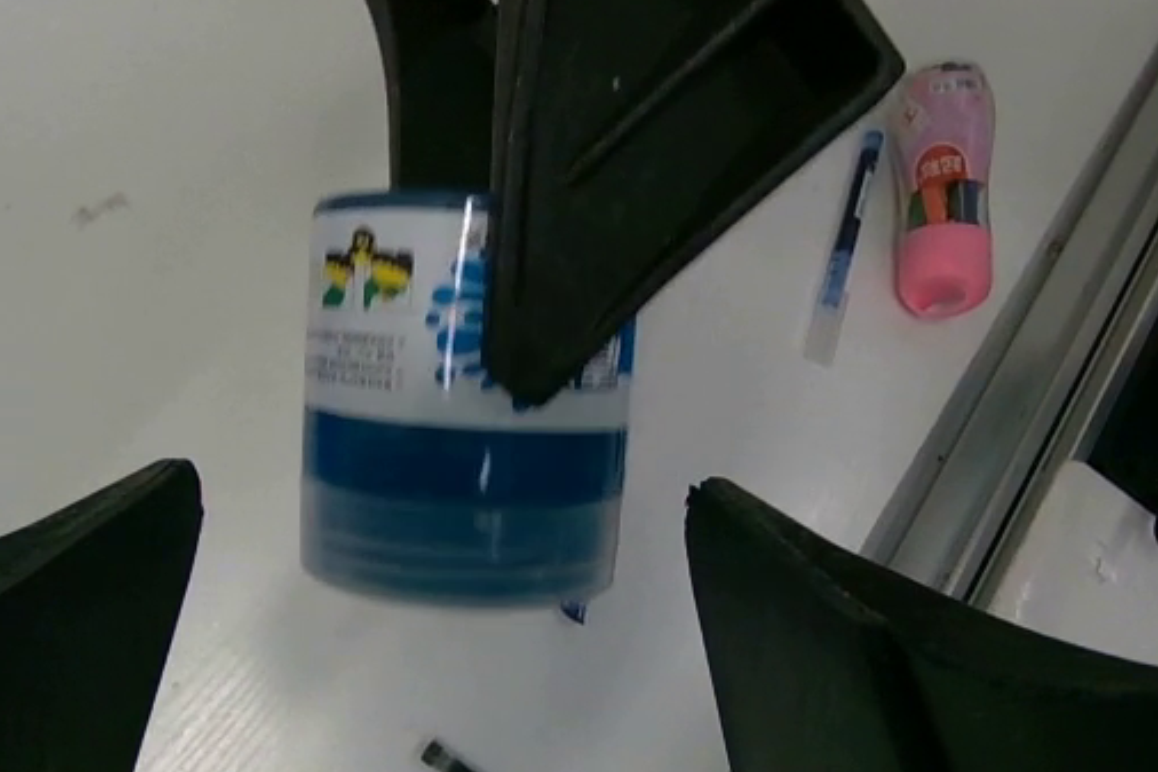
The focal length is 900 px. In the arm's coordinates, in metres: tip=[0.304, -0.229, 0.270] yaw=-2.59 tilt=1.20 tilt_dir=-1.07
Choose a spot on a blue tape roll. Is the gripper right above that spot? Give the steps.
Blue tape roll: pixel (463, 404)
Spot straight below the gripper: (437, 489)
Offset right in the picture: about 0.003 m
Offset up in the picture: about 0.013 m
Picture right, in the arm's axes = (cos(yaw), sin(yaw)) = (cos(-2.59), sin(-2.59)) = (-0.852, -0.524)
Picture up, in the arm's axes = (-sin(yaw), cos(yaw)) = (0.524, -0.852)
Move = offset right * picture right + offset up * picture up = 0.003 * (-0.852, -0.524) + 0.013 * (0.524, -0.852) = (0.004, -0.013) m
Goal = tip + move = (0.304, -0.229) + (0.004, -0.013) = (0.308, -0.242) m
Distance to move = sqrt(0.004^2 + (-0.013)^2) = 0.014 m
Lined up (within 0.02 m)? 0.014 < 0.02, so yes
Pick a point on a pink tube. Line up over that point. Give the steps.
Pink tube: pixel (944, 186)
Spot straight below the gripper: (437, 489)
Offset right in the picture: about 0.272 m
Offset up in the picture: about 0.208 m
Picture right, in the arm's axes = (cos(yaw), sin(yaw)) = (cos(-2.59), sin(-2.59)) = (-0.852, -0.524)
Picture up, in the arm's axes = (-sin(yaw), cos(yaw)) = (0.524, -0.852)
Move = offset right * picture right + offset up * picture up = 0.272 * (-0.852, -0.524) + 0.208 * (0.524, -0.852) = (-0.123, -0.320) m
Goal = tip + move = (0.304, -0.229) + (-0.123, -0.320) = (0.181, -0.549) m
Distance to move = sqrt((-0.123)^2 + (-0.320)^2) = 0.343 m
Lined up to begin with (within 0.02 m)? 0.343 >= 0.02, so no
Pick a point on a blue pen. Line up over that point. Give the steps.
Blue pen: pixel (841, 243)
Spot straight below the gripper: (437, 489)
Offset right in the picture: about 0.233 m
Offset up in the picture: about 0.189 m
Picture right, in the arm's axes = (cos(yaw), sin(yaw)) = (cos(-2.59), sin(-2.59)) = (-0.852, -0.524)
Picture up, in the arm's axes = (-sin(yaw), cos(yaw)) = (0.524, -0.852)
Move = offset right * picture right + offset up * picture up = 0.233 * (-0.852, -0.524) + 0.189 * (0.524, -0.852) = (-0.099, -0.283) m
Goal = tip + move = (0.304, -0.229) + (-0.099, -0.283) = (0.205, -0.512) m
Distance to move = sqrt((-0.099)^2 + (-0.283)^2) = 0.300 m
Lined up to begin with (within 0.02 m)? 0.300 >= 0.02, so no
